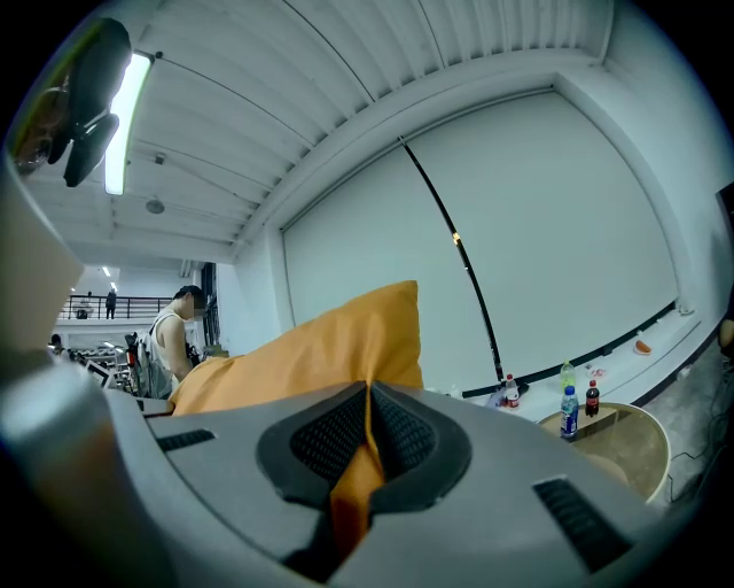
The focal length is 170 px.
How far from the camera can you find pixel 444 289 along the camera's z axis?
108.5 cm

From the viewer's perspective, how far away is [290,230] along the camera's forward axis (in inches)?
76.62

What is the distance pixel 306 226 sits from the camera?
70.41 inches

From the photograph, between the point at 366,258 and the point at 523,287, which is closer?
the point at 523,287

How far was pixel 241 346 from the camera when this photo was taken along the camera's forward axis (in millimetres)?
2197

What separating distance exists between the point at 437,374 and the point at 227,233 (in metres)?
3.165

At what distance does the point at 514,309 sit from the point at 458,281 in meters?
0.395

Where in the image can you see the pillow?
(310, 345)

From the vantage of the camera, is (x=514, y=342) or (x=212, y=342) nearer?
(x=514, y=342)

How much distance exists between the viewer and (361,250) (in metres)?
1.413

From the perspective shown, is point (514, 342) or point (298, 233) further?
point (298, 233)

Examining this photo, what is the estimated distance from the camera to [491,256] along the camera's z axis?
0.928 metres

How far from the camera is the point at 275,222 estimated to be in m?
1.909

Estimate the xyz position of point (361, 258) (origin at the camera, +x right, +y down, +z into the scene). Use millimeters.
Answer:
(-63, -317, 1411)

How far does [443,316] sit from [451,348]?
22.3cm

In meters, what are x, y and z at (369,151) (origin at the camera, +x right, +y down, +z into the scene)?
(0.005, -1.360, 1.311)

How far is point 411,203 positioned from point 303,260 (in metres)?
1.245

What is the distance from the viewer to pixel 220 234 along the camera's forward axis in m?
2.014
